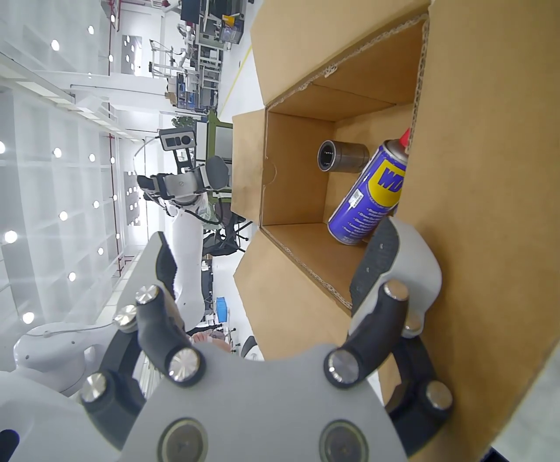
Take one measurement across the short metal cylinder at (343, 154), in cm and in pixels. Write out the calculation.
Physical size ≈ 4.9 cm
Opposite edges: (341, 172), (345, 142)
Apparent size = √((345 − 341)² + (172 − 142)²) = 30 px
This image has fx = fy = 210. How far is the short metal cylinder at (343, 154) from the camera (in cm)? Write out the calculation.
Distance from the camera = focal length × physical size / apparent size = 210 × 4.9 / 30 = 34.3 cm
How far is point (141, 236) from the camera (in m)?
6.40
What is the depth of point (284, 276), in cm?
30.5
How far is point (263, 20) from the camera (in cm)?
27.7
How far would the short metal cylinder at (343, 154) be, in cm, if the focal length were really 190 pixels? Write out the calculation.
Distance from the camera = focal length × physical size / apparent size = 190 × 4.9 / 30 = 31.0 cm
